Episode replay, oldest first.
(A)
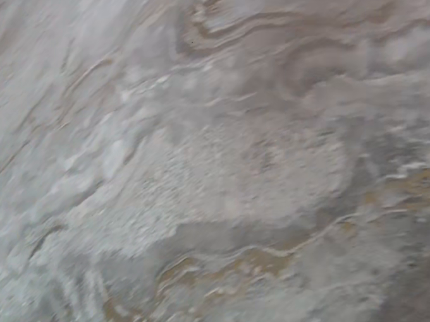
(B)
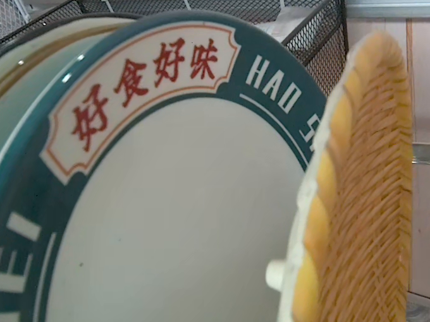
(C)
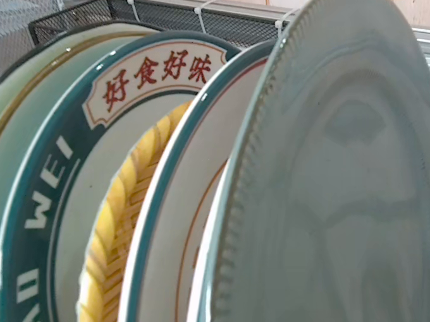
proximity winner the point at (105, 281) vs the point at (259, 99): The point at (259, 99)
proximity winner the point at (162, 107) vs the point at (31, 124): The point at (31, 124)
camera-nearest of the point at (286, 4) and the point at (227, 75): The point at (227, 75)
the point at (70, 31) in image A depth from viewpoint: 32.3 centimetres
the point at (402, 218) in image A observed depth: 16.3 centimetres
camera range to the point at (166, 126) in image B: 14.8 centimetres
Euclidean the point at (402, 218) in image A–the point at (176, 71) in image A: 15.0 centimetres
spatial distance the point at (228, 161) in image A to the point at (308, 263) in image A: 6.5 centimetres
